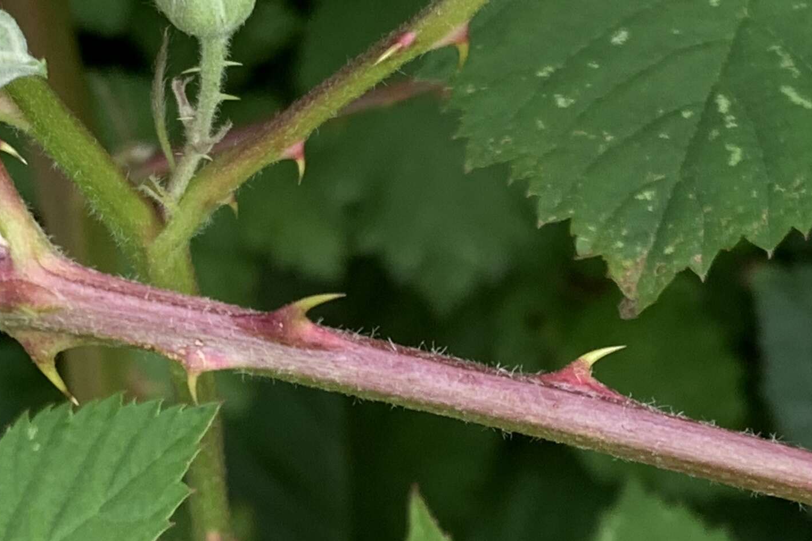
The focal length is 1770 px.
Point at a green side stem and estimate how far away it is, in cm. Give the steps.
Pixel: (203, 112)
Opposite edges: (177, 198), (222, 36)
Apparent size = sqrt((222 - 177)**2 + (198 - 36)**2) = 168 px
Actual size ~ 1.3 cm
Distance = focal length * actual size / apparent size = 1770 * 1.3 / 168 = 13.7 cm
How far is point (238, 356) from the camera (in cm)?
13.8
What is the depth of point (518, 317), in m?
0.28
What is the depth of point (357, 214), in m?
0.26
